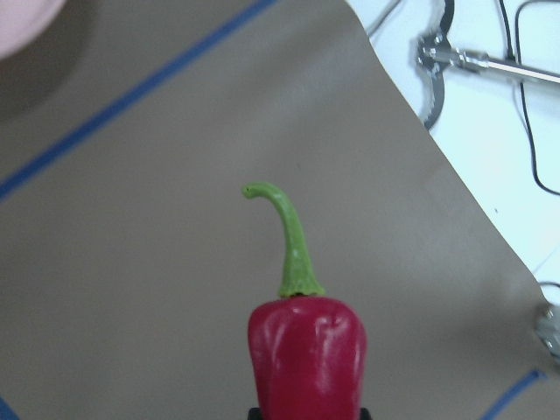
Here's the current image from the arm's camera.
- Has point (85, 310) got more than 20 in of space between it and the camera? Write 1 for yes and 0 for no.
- 0
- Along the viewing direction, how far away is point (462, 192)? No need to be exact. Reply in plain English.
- It's about 15 in away.
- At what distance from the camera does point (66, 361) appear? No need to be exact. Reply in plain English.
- Around 12 in.
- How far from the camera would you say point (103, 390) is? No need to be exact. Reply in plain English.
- That's 12 in.
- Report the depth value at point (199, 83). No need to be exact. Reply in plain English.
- 13 in or so.
